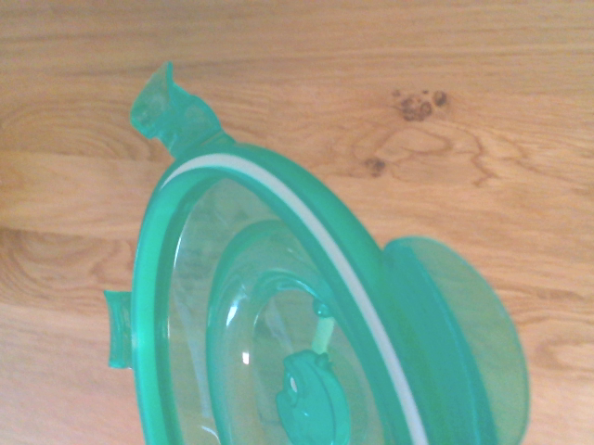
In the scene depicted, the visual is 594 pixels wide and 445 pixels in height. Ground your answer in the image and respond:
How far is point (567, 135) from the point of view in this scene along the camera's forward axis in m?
0.29

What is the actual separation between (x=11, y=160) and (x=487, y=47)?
0.956 feet

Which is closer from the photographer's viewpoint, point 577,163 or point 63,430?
point 577,163

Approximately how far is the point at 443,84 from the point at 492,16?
4.2 cm

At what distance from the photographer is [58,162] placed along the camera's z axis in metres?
0.35

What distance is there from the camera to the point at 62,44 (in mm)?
350

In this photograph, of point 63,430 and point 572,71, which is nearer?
point 572,71

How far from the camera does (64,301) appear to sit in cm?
35.4

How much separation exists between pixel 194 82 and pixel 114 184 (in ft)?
0.26

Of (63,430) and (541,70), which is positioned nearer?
(541,70)

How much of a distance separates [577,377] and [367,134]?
171mm

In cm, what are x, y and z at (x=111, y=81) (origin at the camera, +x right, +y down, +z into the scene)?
(-11.3, -8.3, 34.4)

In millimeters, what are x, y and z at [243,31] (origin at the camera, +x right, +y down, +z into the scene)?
(-32, -108, 325)

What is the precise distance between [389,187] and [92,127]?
0.18m

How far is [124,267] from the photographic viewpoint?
346 mm

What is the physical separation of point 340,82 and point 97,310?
202 mm

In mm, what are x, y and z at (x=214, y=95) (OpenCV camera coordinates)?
(-49, -72, 331)

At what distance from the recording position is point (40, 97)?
354 mm

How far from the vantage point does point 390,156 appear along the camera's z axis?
1.020ft

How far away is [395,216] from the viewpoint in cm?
31.2

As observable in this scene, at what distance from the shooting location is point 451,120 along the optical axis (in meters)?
0.30
